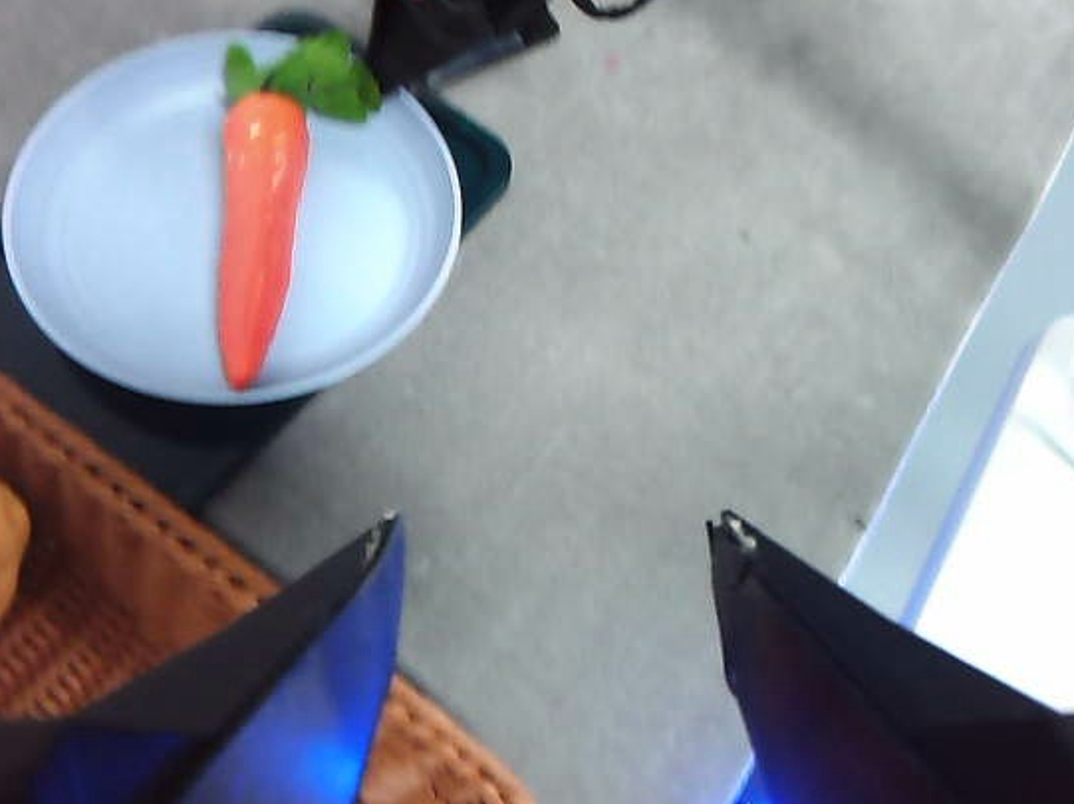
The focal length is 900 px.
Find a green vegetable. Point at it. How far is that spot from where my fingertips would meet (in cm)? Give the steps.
Where the fingertips would meet: at (560, 544), depth ≈ 13.3 cm
Green vegetable: at (318, 74), depth ≈ 44.2 cm
Forward = object depth - fingertip depth = 44.2 - 13.3 = 30.9 cm
Right of the fingertips ≈ -11.8 cm
Down from the fingertips ≈ -16.8 cm
Total distance = sqrt(forward^2 + right^2 + down^2) = sqrt(30.9^2 + (-11.8)^2 + (-16.8)^2) = 37.1 cm
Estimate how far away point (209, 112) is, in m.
0.464
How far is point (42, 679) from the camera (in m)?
0.338
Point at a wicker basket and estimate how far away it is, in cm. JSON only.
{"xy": [94, 618], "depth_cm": 35.0}
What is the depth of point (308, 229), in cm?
44.6
